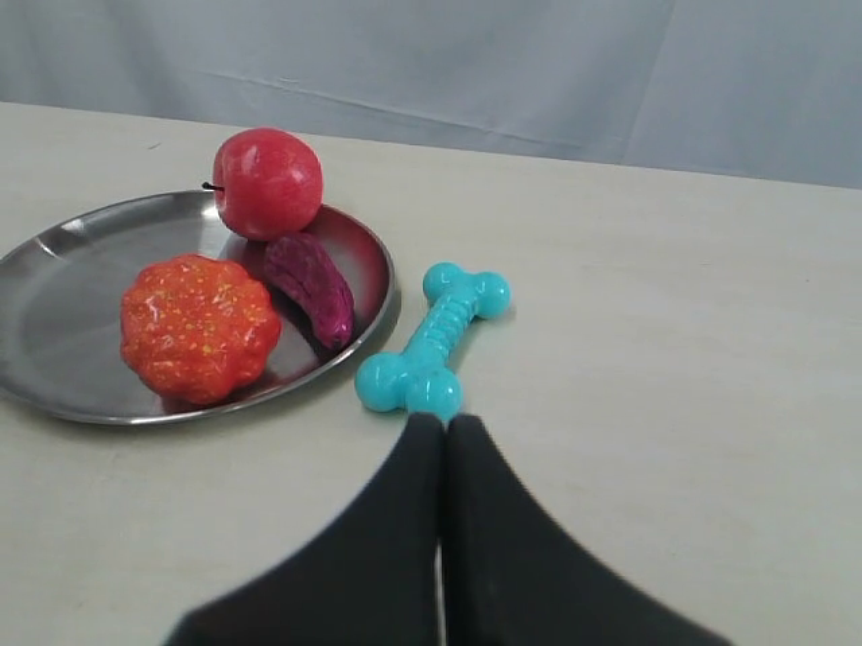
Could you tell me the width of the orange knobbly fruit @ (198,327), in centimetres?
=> 8.0 cm
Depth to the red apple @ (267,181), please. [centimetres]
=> 46.1 cm
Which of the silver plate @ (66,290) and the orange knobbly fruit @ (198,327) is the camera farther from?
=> the silver plate
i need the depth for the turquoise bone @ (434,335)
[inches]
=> 15.1 in
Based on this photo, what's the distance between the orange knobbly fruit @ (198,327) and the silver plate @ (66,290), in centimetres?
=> 16.1 cm
